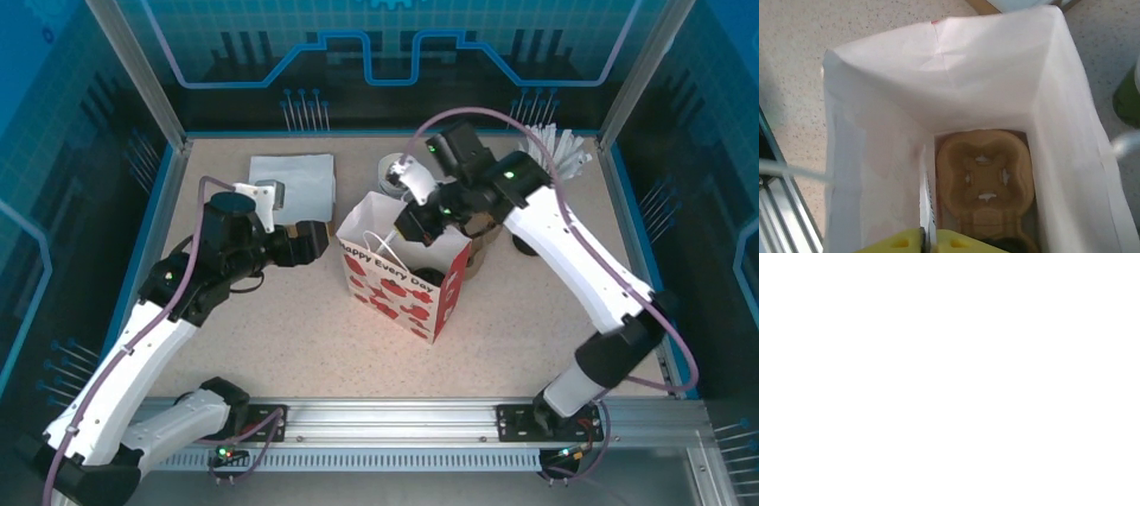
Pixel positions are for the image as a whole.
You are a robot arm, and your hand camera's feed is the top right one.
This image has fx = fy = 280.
Prompt: Would the tool's pointing direction hit within 2 in of the brown pulp cup carrier @ <983, 176>?
Response: no

Prompt: Along the direction of approach, how far does the brown pulp cup carrier @ <983, 176> lie ahead of the tips? Tell me briefly.
Response: Around 9.2 in to go.

